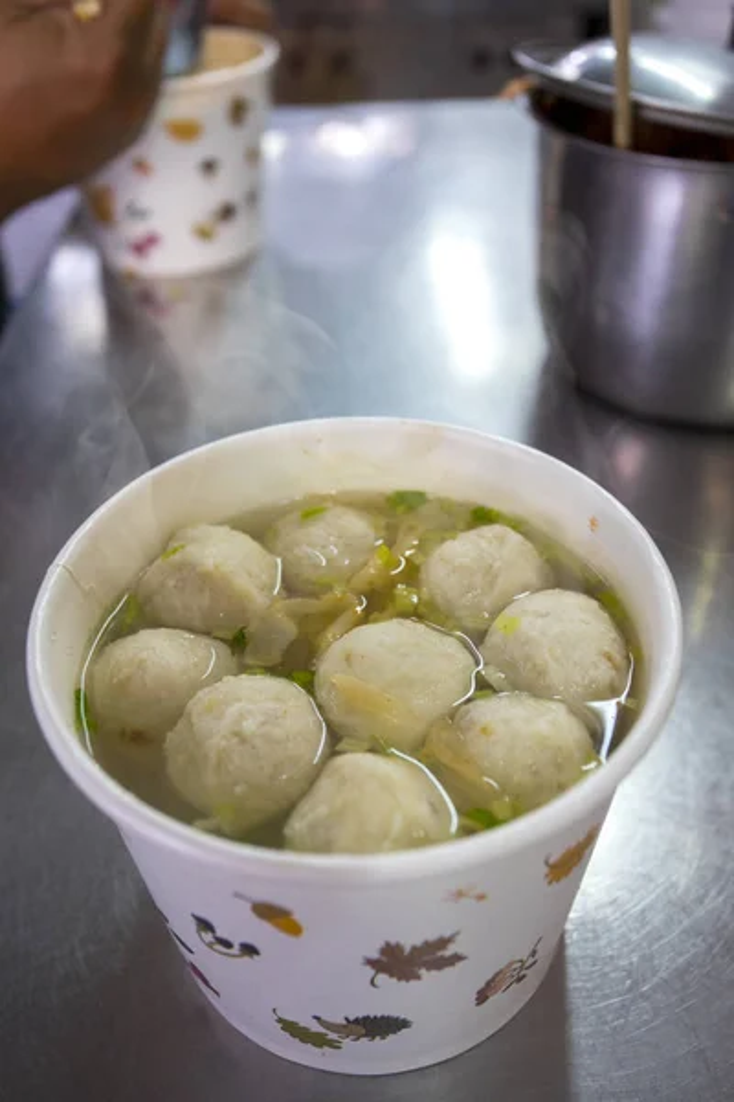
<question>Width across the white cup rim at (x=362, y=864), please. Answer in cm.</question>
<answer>To grasp the white cup rim at (x=362, y=864), the gripper must open about 10.8 cm.</answer>
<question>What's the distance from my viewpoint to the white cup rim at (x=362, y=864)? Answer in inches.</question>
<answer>The distance between the lens and the white cup rim at (x=362, y=864) is 10.3 in.</answer>
